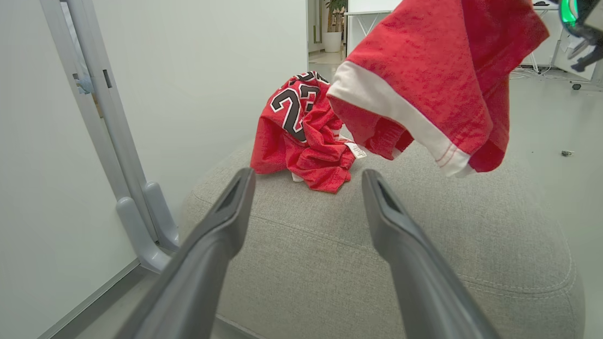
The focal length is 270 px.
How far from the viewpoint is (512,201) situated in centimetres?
31.7

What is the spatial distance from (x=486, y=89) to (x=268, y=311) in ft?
1.188

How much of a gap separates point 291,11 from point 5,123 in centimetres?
100.2

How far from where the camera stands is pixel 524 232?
0.922ft

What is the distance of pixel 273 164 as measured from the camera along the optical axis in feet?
1.244

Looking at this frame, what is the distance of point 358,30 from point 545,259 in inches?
153.98

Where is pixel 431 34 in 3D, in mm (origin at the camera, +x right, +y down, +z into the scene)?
(92, -95, 185)

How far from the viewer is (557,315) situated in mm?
238

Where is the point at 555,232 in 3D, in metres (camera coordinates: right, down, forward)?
(0.276, 0.069, 0.282)

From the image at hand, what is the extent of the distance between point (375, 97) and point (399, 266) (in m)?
0.150

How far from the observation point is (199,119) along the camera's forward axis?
2.408 feet

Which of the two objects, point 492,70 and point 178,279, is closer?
point 178,279

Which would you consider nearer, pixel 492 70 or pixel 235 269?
pixel 492 70

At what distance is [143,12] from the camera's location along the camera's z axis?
1.775 feet

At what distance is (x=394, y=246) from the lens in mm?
79

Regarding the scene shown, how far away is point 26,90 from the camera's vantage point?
15.52 inches

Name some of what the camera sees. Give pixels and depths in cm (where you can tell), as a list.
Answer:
- grey metal frame leg (131,193): 59.2 cm
- seat (383,269)
- white wall panel (17,166): 40.0 cm
